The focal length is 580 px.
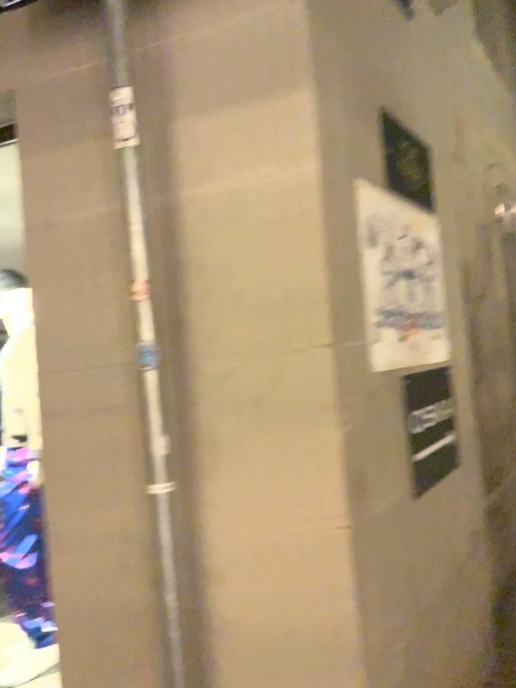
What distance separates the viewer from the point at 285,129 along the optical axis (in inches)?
60.2

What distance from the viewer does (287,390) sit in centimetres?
153

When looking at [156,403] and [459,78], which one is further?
[459,78]

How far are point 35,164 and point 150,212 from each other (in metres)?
0.45

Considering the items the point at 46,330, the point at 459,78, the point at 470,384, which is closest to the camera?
the point at 46,330

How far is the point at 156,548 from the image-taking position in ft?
5.53

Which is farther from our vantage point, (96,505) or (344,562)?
(96,505)

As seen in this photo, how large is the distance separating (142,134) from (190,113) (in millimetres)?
148

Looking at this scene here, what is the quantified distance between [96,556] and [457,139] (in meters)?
1.91

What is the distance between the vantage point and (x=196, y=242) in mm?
1600

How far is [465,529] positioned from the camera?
5.99ft

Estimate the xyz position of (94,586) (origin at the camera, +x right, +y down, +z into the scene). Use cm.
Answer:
(-48, 73, 169)

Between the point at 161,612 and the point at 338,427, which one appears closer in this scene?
the point at 338,427

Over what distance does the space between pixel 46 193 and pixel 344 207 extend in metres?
0.90

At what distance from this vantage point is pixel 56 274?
172cm

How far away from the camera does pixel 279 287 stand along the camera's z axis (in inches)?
60.2

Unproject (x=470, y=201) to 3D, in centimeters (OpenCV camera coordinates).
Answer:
(80, -50, 216)

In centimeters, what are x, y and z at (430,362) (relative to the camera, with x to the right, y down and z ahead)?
(51, 8, 171)

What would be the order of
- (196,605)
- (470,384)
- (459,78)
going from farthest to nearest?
(459,78) → (470,384) → (196,605)

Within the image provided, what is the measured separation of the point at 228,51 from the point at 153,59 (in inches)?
8.1

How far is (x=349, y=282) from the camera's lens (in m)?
1.74

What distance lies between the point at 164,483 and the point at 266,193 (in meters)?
0.87

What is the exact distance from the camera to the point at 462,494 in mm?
1807
